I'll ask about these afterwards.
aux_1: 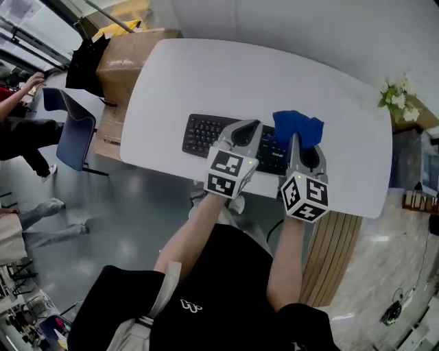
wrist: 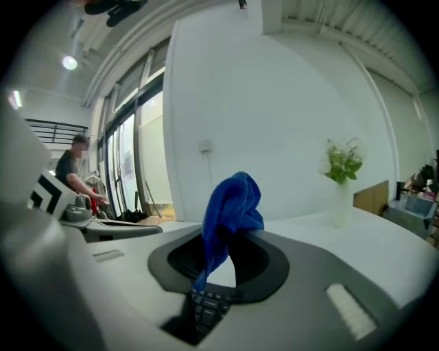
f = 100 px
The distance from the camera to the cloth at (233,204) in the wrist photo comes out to 81mm.
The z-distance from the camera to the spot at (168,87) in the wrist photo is 792mm.
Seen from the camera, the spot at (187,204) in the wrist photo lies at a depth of 779mm.
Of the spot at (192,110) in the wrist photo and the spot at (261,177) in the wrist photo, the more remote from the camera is the spot at (192,110) in the wrist photo.
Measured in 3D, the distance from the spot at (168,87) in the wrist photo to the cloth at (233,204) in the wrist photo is 1249mm.
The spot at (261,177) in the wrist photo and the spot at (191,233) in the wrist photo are 609mm apart.
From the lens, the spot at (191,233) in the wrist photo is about 77mm away.
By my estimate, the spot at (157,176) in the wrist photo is 1286mm from the camera.
